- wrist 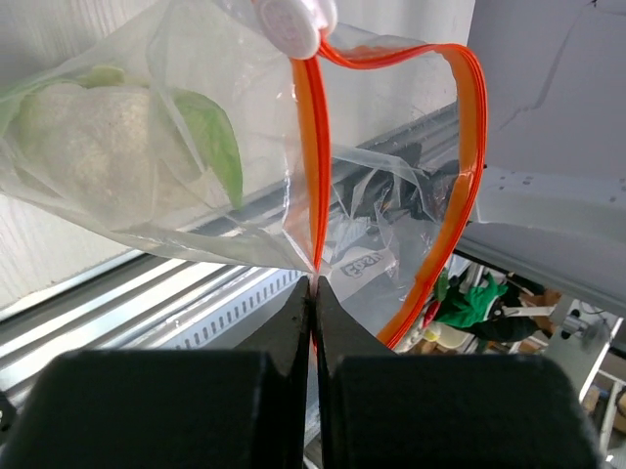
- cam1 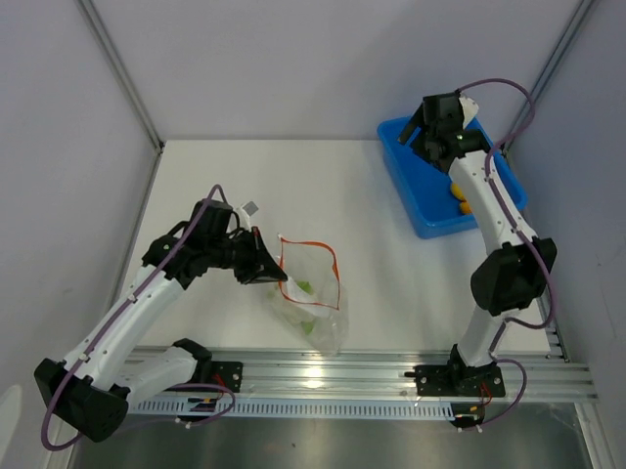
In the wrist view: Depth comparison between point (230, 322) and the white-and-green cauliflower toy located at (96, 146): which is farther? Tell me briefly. It's point (230, 322).
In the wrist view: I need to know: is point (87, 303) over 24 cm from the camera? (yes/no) Yes.
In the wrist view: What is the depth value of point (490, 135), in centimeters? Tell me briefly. Somewhere near 76 cm.
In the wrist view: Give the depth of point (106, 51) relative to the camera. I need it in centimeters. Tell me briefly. Its depth is about 25 cm.
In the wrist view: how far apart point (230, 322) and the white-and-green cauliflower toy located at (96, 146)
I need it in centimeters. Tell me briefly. About 26 cm.
